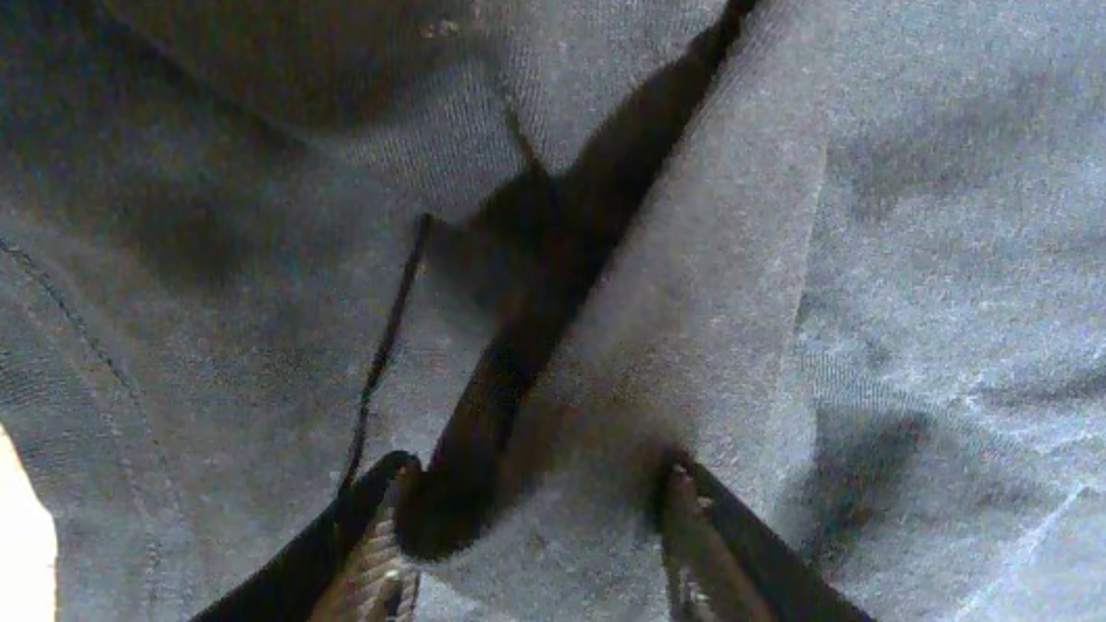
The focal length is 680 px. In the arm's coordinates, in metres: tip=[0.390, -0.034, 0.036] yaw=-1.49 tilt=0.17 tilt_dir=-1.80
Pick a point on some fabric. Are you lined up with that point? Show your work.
Fabric: pixel (812, 97)
Spot straight below the gripper: (542, 488)
Gap right in the picture ≈ 0.045 m
Gap up in the picture ≈ 0.047 m
Picture right, in the arm's axes = (cos(yaw), sin(yaw)) = (cos(-1.49), sin(-1.49)) = (0.081, -0.997)
Picture up, in the arm's axes = (-sin(yaw), cos(yaw)) = (0.997, 0.081)
Move = gap right × picture right + gap up × picture up = 0.045 × (0.081, -0.997) + 0.047 × (0.997, 0.081) = (0.051, -0.041) m
Goal = tip + move = (0.390, -0.034) + (0.051, -0.041) = (0.441, -0.075) m
Distance to move = √(0.051² + (-0.041)²) = 0.065 m
Lined up (within 0.02 m)? 0.065 ≥ 0.02, so no
